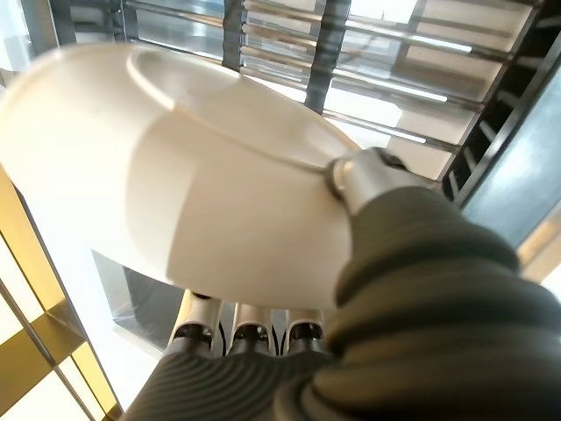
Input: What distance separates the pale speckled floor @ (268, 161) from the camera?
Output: There isn't a pale speckled floor in this view.
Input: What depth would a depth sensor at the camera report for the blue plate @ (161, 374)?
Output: The camera can't see the blue plate from here.
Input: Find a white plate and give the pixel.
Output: (202, 184)
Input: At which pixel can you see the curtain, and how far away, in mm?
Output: There isn't a curtain in this view.
